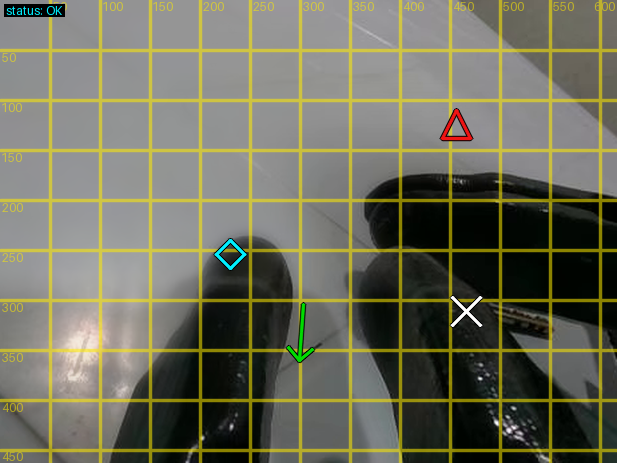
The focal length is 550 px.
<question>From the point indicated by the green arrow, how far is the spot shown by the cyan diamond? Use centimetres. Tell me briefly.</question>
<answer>Close to 3.2 centimeters.</answer>
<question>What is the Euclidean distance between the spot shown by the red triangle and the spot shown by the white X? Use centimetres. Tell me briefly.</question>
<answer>Around 24.8 centimeters.</answer>
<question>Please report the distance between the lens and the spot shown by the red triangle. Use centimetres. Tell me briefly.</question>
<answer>Close to 30.3 centimeters.</answer>
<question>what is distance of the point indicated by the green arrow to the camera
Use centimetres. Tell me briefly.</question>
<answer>Roughly 12.0 centimeters.</answer>
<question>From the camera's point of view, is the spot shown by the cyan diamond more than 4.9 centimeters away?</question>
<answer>yes</answer>
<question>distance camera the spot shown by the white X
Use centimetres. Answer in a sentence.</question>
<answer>It's 7.3 centimeters away.</answer>
